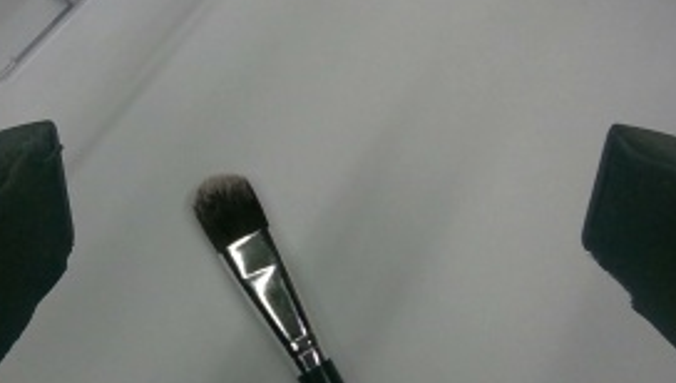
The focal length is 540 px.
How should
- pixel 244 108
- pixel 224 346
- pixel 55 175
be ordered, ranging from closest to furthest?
pixel 55 175 → pixel 224 346 → pixel 244 108

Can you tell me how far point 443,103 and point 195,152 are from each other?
0.094 meters

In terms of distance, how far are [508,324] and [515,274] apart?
1.7 centimetres

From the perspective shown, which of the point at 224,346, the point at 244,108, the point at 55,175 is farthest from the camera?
the point at 244,108

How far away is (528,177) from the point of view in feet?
0.660

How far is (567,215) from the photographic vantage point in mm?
199

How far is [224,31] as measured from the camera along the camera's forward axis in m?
0.203

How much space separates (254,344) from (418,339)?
0.053m

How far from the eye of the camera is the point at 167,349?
16.9 cm

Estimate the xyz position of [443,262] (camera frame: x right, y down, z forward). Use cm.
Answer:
(3.5, 2.4, 18.9)

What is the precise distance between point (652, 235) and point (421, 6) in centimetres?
15.9

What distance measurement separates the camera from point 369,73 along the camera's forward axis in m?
0.205

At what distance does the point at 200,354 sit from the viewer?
17.0 centimetres

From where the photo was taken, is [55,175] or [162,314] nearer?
[55,175]

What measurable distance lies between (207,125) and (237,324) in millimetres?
70

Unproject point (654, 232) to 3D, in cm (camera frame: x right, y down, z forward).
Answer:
(4.4, 0.6, 7.9)

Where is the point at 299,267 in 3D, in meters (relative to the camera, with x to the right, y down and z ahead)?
(-0.013, 0.025, 0.182)

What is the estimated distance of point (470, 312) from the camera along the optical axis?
0.606ft

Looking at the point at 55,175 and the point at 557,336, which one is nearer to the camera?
the point at 55,175

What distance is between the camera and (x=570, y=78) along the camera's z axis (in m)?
0.215

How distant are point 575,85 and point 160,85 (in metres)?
0.158

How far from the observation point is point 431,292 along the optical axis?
0.185m

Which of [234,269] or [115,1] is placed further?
[115,1]
